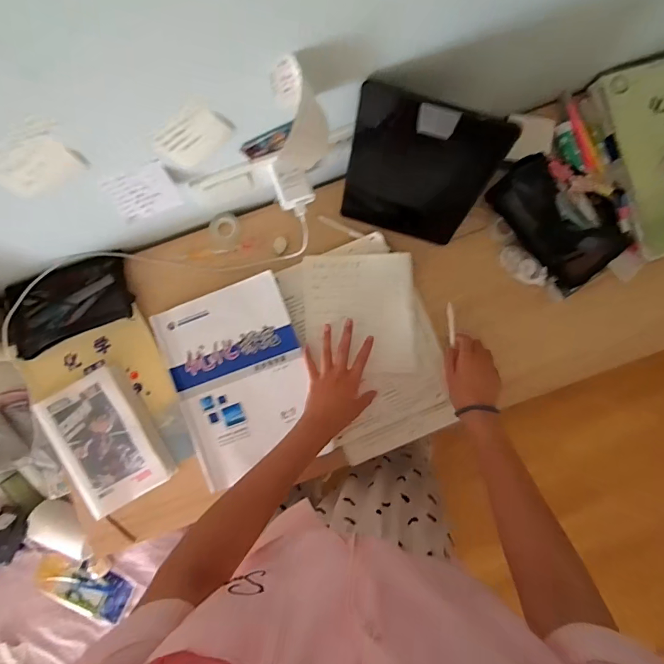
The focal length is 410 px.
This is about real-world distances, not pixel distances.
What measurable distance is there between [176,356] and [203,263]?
0.16 metres

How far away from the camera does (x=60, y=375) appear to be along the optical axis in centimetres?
66.7

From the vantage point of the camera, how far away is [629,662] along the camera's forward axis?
294mm

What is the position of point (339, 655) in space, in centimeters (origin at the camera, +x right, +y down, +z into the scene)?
(0.5, 20.1, 25.7)

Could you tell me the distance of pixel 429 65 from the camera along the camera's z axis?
0.55 m

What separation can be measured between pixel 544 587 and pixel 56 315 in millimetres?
729

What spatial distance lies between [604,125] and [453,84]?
0.897ft

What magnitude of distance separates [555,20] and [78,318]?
841 mm

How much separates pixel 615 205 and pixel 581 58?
238 millimetres

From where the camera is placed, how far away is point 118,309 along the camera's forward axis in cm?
65.9

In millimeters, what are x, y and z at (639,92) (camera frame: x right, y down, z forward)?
(479, -373, 644)

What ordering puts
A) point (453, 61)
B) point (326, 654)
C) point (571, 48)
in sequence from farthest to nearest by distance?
point (571, 48), point (453, 61), point (326, 654)

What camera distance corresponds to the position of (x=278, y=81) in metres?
0.41

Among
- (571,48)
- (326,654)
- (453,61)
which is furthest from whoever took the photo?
(571,48)

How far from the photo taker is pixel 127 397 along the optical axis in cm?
65.4

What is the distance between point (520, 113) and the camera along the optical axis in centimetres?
69.2

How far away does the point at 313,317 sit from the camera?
2.150 ft

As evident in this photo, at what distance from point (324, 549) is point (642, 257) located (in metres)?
0.67

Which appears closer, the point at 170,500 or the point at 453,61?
the point at 453,61

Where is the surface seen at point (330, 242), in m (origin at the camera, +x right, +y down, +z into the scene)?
(-0.003, -0.145, 0.667)

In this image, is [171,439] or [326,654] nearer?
[326,654]

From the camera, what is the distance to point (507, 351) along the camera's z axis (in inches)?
28.69

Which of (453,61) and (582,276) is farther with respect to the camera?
(582,276)
